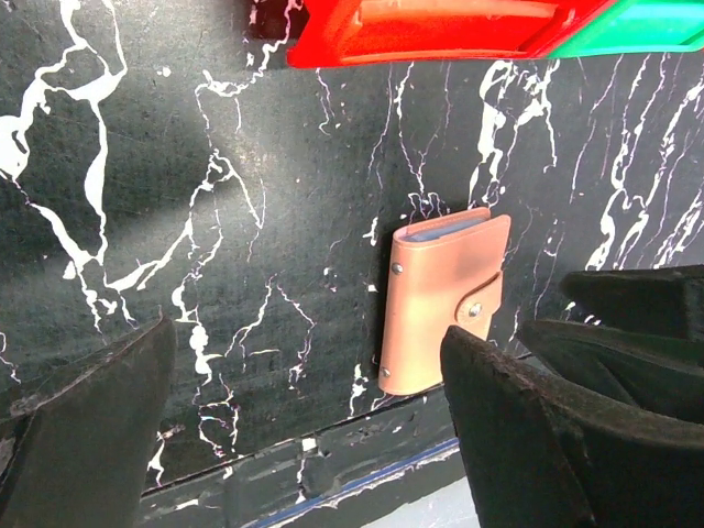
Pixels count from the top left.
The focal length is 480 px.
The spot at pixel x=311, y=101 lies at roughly 19.8 cm from the camera.
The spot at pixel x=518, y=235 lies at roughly 31.6 cm from the camera.
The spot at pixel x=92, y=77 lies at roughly 15.1 cm from the camera.
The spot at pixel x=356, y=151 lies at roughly 22.1 cm from the camera.
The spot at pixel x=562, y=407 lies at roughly 8.0 cm from the camera.
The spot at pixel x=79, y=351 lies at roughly 18.9 cm from the camera.
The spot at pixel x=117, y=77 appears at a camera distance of 15.5 cm.
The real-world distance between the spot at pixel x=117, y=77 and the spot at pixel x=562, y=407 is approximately 16.2 cm.
